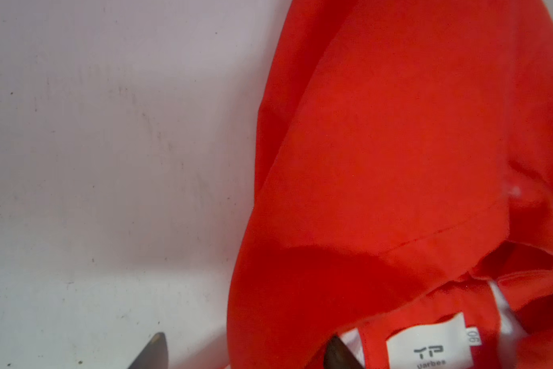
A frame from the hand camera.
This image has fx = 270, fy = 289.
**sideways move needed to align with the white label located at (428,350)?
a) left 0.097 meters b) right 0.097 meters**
b

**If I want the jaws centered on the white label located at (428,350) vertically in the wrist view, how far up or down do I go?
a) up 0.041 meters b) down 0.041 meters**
b

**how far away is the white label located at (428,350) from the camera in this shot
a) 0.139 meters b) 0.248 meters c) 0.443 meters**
a

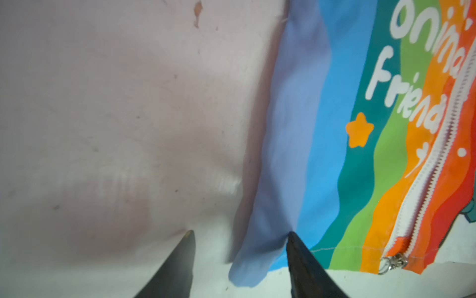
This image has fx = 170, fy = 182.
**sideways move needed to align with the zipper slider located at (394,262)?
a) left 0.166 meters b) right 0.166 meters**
b

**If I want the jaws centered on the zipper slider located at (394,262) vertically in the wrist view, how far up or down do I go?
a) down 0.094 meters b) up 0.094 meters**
a

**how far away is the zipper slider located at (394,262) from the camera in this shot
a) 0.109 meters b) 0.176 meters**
b

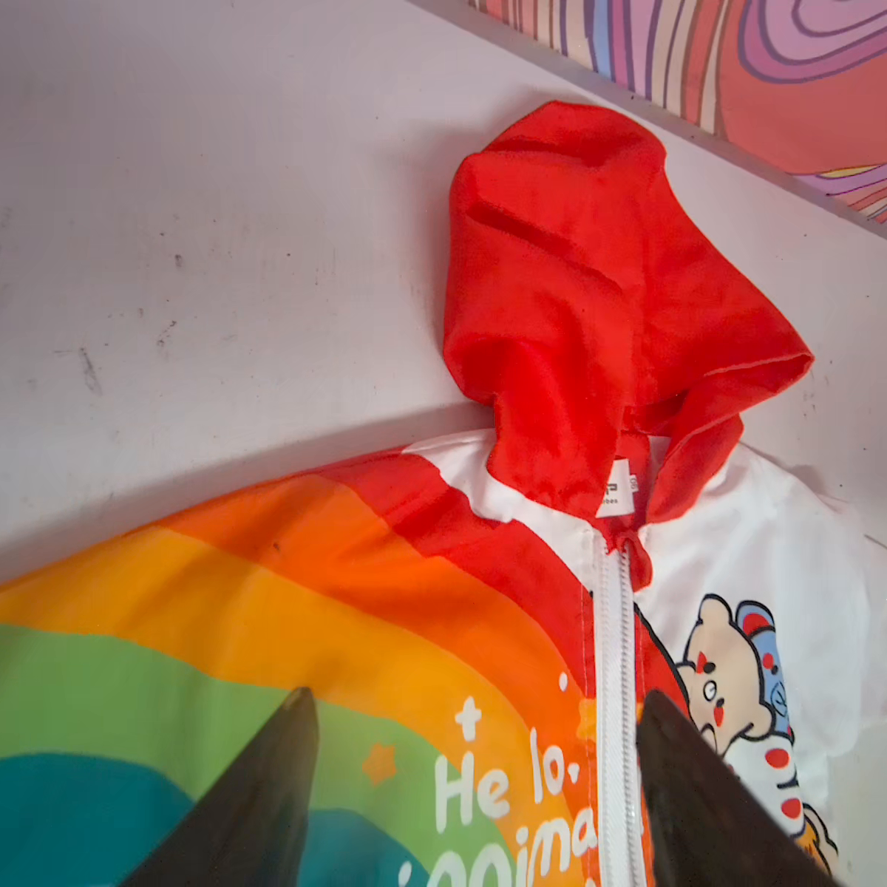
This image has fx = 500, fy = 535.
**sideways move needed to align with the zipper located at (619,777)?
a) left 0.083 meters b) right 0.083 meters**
b

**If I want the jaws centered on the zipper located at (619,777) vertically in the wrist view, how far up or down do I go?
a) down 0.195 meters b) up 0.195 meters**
a

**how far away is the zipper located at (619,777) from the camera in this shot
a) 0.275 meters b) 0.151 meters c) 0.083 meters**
a

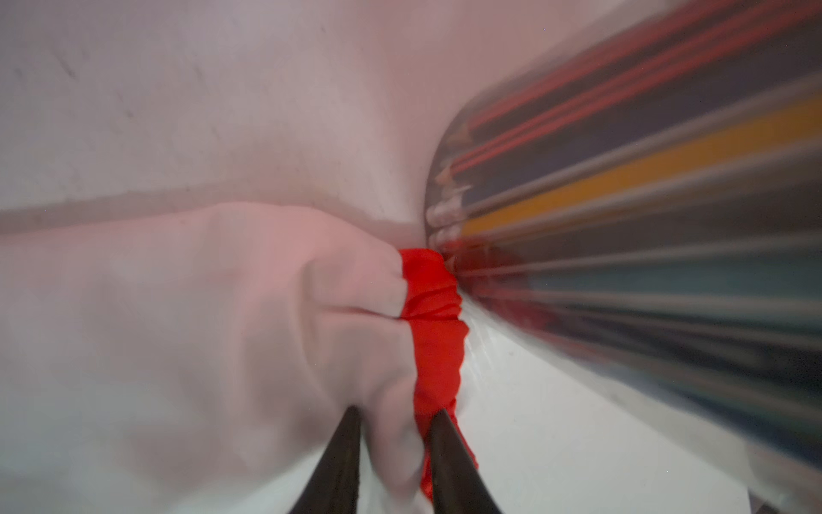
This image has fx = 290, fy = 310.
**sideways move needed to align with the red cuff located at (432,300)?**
Right 0.009 meters

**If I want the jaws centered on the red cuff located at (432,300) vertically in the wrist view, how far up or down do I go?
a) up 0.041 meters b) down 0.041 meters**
a

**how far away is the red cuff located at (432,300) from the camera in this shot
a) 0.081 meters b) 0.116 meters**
a

